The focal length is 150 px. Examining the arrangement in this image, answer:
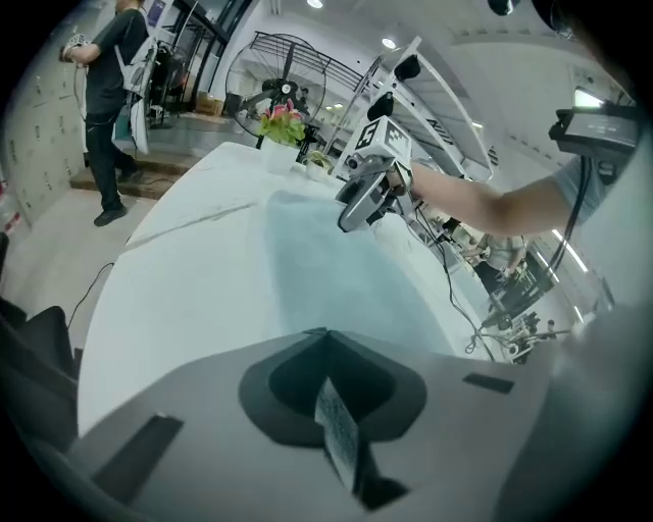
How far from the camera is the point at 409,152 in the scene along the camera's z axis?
0.656 ft

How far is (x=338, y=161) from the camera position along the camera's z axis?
113.3 centimetres

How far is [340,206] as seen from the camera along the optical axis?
0.787 ft

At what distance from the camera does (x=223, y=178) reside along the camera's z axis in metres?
0.211

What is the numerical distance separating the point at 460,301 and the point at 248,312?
0.502 metres

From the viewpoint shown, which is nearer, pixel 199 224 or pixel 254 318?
pixel 254 318

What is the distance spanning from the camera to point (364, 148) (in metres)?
0.204

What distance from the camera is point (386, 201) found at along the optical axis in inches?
10.07

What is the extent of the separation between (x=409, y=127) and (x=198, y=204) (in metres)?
2.083

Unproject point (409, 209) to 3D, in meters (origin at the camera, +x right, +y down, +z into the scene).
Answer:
(0.153, -0.088, 0.254)

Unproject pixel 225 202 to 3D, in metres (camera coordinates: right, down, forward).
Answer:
(-0.133, -0.074, 0.177)

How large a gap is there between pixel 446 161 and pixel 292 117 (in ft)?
6.917

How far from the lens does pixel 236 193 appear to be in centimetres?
20.1

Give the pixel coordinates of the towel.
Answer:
(328, 266)

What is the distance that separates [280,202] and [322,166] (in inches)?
8.97

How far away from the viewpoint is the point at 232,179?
0.722 feet

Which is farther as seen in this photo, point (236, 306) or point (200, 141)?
point (200, 141)

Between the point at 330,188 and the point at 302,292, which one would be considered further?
the point at 330,188
